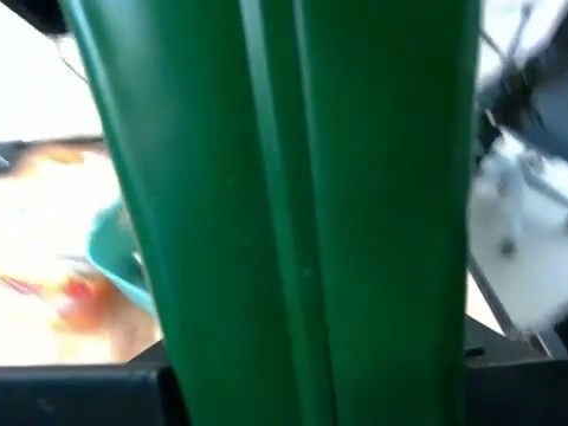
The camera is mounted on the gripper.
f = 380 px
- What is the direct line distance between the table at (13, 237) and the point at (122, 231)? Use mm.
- They're about 136 millimetres apart.
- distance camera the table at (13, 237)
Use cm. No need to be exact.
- Estimated at 47 centimetres.
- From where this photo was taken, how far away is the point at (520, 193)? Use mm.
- The depth is 1713 millimetres.
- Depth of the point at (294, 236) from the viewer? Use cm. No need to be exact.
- 5 centimetres or so.
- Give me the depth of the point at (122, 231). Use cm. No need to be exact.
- That's 48 centimetres.
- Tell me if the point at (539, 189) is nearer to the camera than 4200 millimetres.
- Yep
